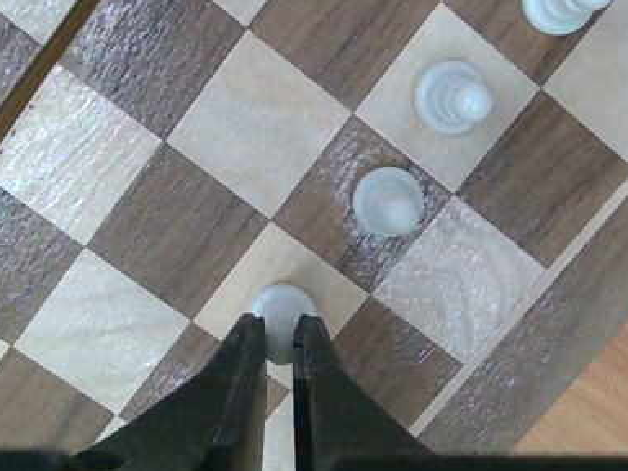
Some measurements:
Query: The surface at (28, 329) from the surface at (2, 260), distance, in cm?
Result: Roughly 1.7 centimeters in a straight line.
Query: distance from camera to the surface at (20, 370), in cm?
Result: It's roughly 16.6 centimeters from the lens.
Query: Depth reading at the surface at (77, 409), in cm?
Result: Depth: 16.9 centimeters.
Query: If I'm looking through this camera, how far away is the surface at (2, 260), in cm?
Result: Maybe 16.0 centimeters.
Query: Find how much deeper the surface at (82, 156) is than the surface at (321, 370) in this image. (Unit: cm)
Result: The surface at (82, 156) is farther by 4.9 centimeters.
